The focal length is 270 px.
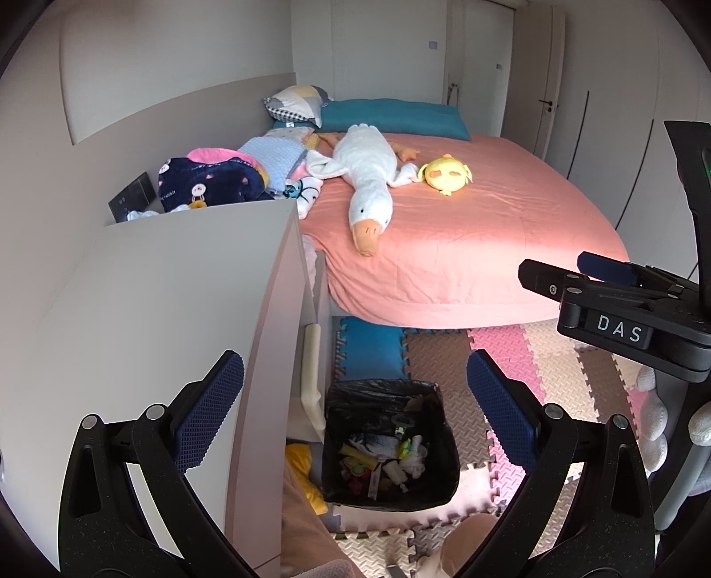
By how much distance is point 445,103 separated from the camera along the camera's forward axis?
244.4cm

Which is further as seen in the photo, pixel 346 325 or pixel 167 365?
pixel 346 325

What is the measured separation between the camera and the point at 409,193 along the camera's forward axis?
102.1cm

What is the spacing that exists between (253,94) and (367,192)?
1131mm

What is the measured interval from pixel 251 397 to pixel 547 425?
0.731 ft

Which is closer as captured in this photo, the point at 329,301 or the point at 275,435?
the point at 275,435

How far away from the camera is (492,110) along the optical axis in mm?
3260

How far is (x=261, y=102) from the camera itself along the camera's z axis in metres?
1.40

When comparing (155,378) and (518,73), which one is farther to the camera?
(518,73)

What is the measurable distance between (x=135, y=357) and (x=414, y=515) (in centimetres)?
86.3

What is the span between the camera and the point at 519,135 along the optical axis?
2.34 metres

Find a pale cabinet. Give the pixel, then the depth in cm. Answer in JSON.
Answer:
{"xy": [177, 311], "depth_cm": 25.7}

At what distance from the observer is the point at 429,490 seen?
1.964 ft

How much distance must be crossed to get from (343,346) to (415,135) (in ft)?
4.83

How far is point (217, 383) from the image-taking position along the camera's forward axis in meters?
0.08

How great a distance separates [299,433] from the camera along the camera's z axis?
72.5 centimetres

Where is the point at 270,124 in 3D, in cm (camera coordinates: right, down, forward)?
(-59.9, -109.6, 160.4)

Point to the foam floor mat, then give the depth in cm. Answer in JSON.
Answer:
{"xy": [510, 355], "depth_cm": 100.7}

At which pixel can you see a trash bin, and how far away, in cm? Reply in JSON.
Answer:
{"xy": [389, 444], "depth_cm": 75.4}

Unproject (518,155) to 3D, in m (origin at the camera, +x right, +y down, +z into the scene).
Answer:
(1.136, -0.897, 1.539)
